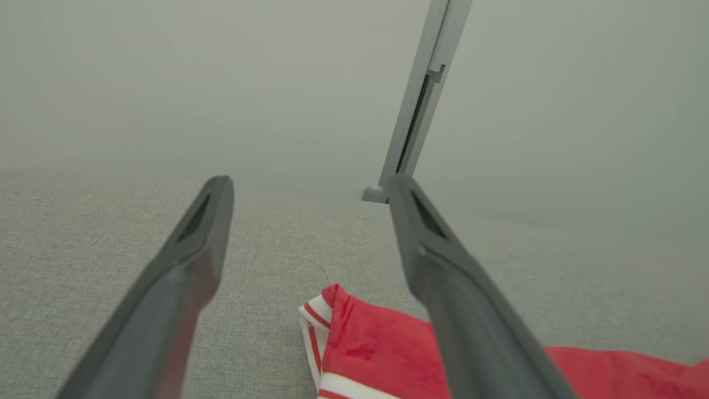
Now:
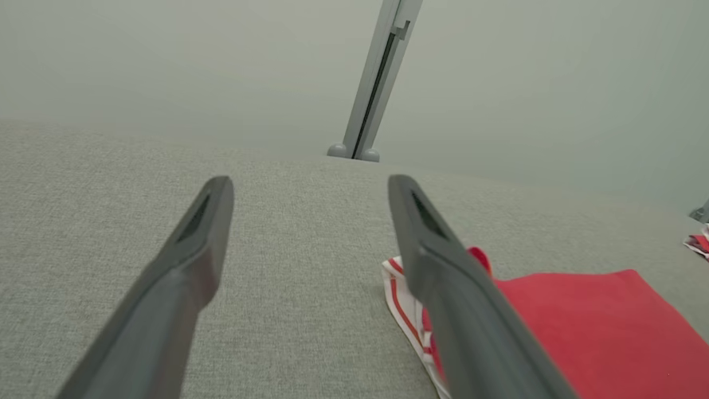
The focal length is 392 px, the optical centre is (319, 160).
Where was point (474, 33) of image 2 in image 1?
[509, 74]
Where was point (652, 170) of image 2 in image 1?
[703, 209]
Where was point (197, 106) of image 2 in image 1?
[238, 148]
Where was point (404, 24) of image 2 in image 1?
[439, 67]
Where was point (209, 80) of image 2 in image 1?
[249, 124]
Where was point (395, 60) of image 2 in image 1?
[431, 102]
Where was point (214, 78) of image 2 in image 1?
[255, 122]
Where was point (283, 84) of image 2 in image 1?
[320, 127]
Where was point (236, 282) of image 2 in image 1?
[294, 340]
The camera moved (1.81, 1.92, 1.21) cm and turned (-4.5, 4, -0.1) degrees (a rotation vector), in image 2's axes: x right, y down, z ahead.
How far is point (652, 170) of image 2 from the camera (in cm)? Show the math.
In image 1: (703, 209)
Lens distortion: too large to triangulate
Estimated depth ≈ 93.2 cm
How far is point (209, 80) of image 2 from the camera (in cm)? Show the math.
In image 1: (249, 124)
Lens distortion: small
Without the rotation = (249, 124) rotated by (4.5, -4, 0.1) degrees = (220, 92)
Disparity in y = 92 - 80 = 12 px
Pixels from centre = 92 - 160 = -68 px
Depth = (focal length × move down - pixels from centre × move ahead) / disparity = (392 × 1.92 - (-68) × 1.21) / 12 = (752.64 - (-82.28)) / 12 = 834.92 / 12 = 69.6 cm
